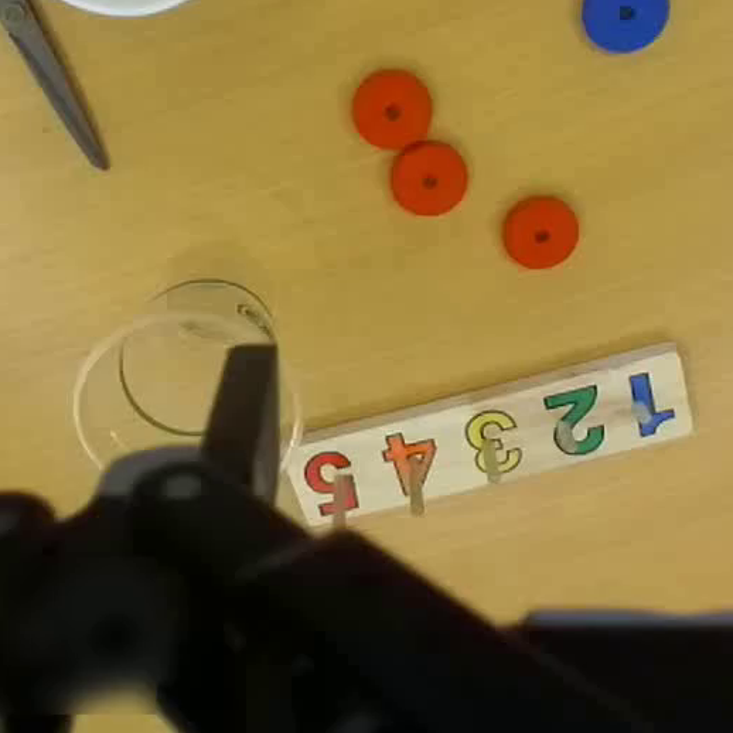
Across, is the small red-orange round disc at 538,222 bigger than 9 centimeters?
No.
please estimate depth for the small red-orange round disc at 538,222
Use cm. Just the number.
50.8
